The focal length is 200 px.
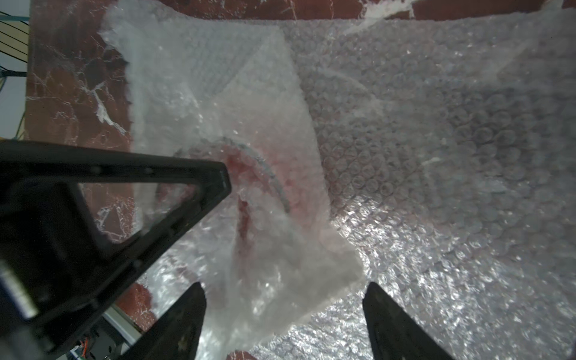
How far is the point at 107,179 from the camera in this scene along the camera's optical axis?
7.2 cm

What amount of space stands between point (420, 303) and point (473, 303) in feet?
0.11

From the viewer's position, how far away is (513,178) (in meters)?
0.13

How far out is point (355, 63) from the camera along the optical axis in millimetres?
160

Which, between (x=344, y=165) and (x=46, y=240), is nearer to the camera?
(x=46, y=240)

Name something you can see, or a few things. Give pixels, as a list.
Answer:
- red mug (243, 187)

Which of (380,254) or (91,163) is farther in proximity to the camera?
(380,254)

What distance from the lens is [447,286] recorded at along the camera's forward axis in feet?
0.48

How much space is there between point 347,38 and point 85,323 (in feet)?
0.70

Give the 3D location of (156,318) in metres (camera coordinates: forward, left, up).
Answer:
(0.269, 0.169, -0.175)

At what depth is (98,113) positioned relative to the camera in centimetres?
28.5

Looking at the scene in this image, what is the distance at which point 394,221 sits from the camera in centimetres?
15.7

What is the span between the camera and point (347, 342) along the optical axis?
0.578 ft

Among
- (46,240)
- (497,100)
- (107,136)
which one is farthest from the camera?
(107,136)

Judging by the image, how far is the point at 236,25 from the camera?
195 mm

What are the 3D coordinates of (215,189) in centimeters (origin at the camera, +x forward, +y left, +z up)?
(9.8, 3.3, -0.5)

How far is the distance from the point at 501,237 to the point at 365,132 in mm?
111

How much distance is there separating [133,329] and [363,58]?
42.3 cm
